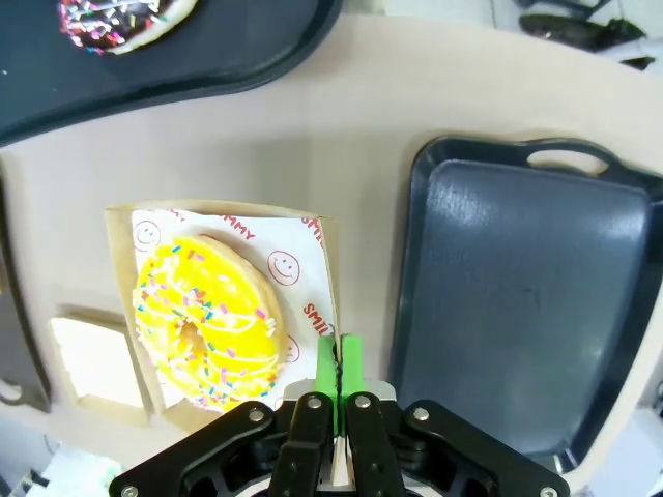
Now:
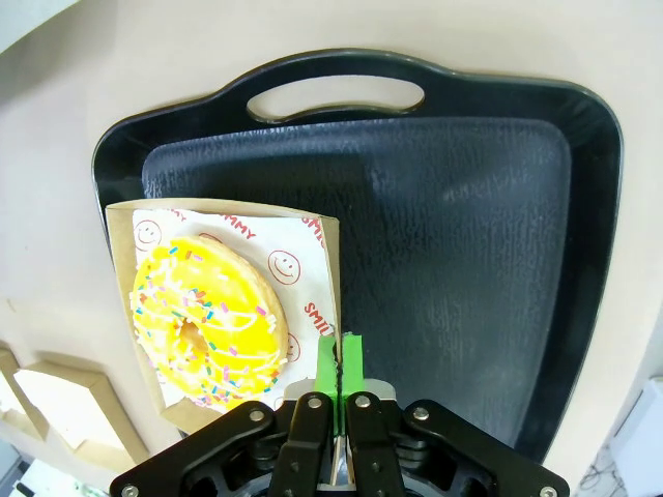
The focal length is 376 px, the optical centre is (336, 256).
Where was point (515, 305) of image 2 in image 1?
[616, 289]
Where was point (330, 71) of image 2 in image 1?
[582, 151]
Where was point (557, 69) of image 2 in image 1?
[651, 163]
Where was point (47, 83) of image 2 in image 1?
[334, 74]
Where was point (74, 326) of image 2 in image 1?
hidden
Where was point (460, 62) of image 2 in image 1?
[614, 153]
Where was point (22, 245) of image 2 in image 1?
hidden
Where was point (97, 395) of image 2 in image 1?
hidden
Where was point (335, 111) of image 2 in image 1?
[562, 168]
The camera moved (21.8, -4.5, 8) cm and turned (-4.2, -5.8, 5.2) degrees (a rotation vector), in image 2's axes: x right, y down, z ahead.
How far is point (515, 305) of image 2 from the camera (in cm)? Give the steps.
Match in image 1: (616, 289)
Lens distortion: too large to triangulate
Depth ~ 20.5 cm
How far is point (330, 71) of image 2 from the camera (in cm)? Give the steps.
Match in image 1: (582, 151)
Lens distortion: too large to triangulate
Depth ~ 14.5 cm
